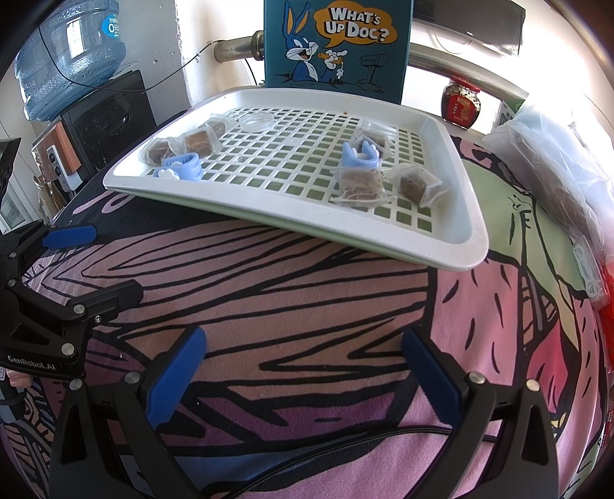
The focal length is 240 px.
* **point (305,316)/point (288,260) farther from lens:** point (288,260)
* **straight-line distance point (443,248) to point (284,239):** 9.6 cm
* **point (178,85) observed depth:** 35.1 cm
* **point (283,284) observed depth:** 13.1 cm
